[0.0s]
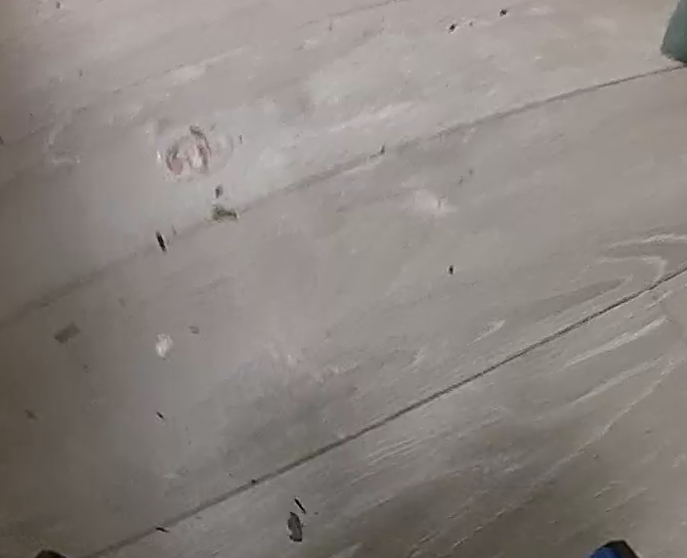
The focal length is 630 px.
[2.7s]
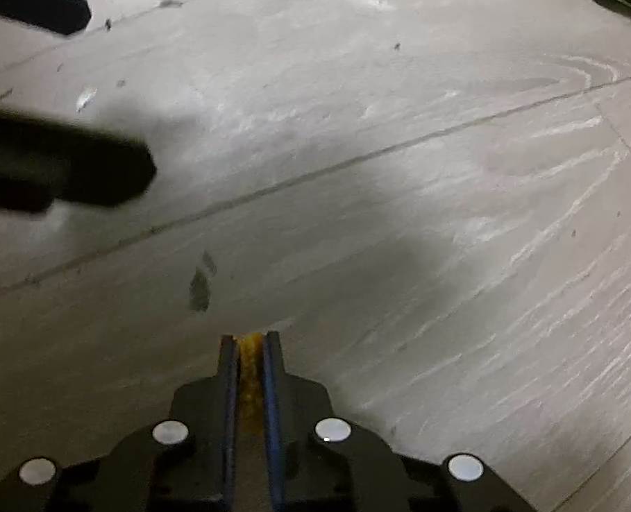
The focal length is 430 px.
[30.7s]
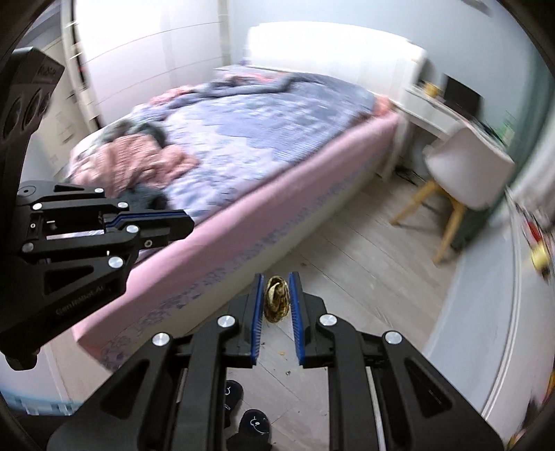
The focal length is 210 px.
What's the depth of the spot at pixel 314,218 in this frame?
~1.030 metres
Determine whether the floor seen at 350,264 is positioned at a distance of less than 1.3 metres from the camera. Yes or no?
yes
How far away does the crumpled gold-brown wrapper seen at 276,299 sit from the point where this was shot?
~0.119 metres
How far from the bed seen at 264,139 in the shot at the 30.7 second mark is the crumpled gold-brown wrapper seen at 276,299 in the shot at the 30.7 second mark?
~0.833 metres
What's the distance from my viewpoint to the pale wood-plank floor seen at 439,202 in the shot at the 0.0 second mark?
~0.393 metres
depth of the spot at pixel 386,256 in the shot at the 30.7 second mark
~1.017 metres
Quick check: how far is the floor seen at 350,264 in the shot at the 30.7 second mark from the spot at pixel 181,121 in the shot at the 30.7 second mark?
~1.170 metres
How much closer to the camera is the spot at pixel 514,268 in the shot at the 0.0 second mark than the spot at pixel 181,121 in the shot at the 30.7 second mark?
0.609 metres
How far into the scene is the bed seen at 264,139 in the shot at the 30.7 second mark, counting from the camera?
~0.835 metres
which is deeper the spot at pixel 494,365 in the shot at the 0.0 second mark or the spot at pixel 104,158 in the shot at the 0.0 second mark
the spot at pixel 104,158 in the shot at the 0.0 second mark
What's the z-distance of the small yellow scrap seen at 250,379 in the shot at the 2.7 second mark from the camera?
~0.115 metres
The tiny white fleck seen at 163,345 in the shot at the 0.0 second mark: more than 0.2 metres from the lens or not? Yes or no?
yes
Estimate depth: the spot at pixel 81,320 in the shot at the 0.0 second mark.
~0.353 metres
